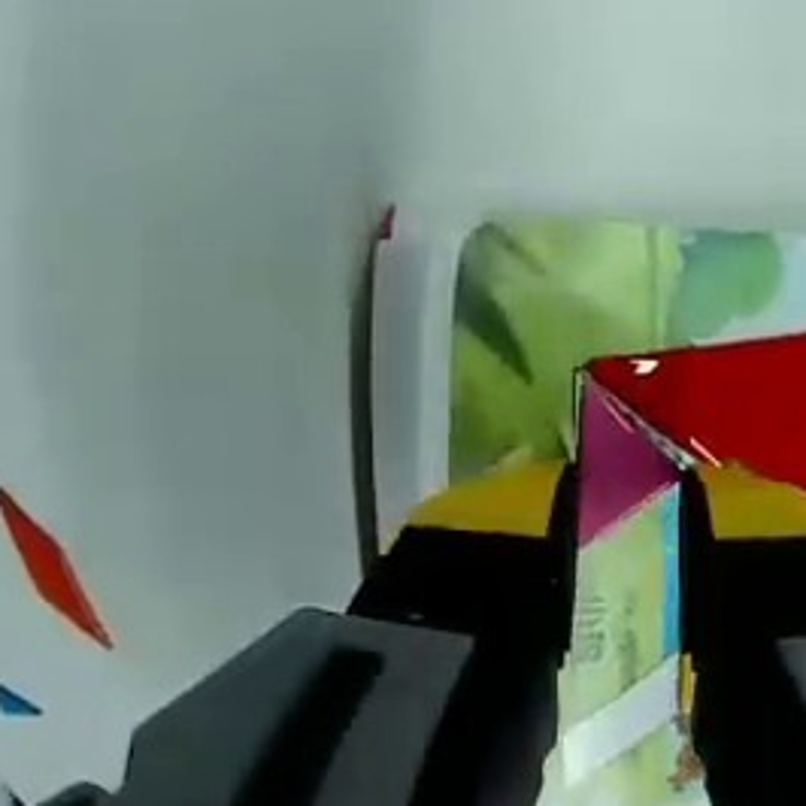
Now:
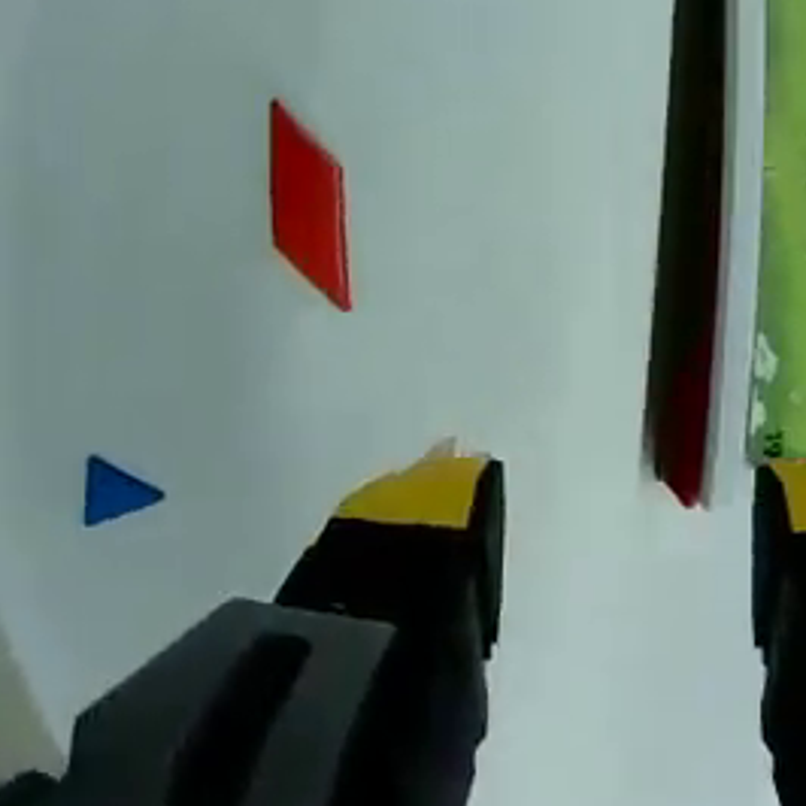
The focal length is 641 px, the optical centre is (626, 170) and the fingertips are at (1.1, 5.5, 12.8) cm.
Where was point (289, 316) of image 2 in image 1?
[74, 646]
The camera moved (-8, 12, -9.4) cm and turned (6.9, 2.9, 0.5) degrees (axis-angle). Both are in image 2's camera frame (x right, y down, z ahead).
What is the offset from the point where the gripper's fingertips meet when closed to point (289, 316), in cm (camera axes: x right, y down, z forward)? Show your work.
Match in image 1: (74, 646)
Lens distortion: too large to triangulate
Depth ≈ 16.6 cm
Right of the camera ≈ -9.9 cm
Down from the camera ≈ 4.3 cm
Offset = (right, down, depth) - fingertips = (-9.9, 4.3, 16.6) - (1.1, 5.5, 12.8) = (-11.0, -1.2, 3.8) cm
If I closed now, would that point be between the fingertips? no
